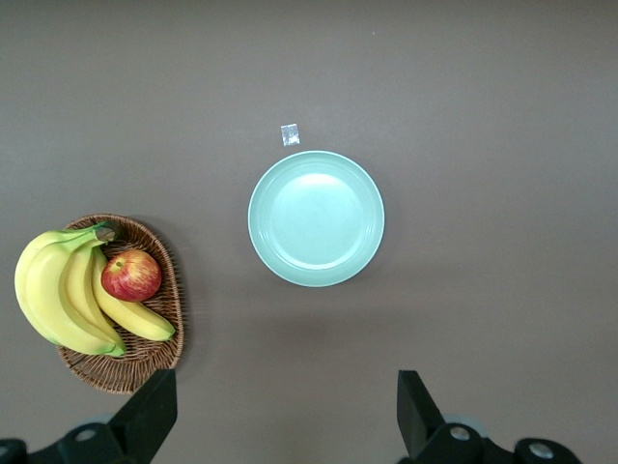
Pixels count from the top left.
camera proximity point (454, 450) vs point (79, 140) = Point (454, 450).
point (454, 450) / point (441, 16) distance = 58.5 centimetres.
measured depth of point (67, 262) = 49.7 centimetres.
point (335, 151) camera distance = 55.5 centimetres.
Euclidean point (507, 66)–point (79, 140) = 64.5 centimetres.
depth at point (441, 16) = 52.8 centimetres.
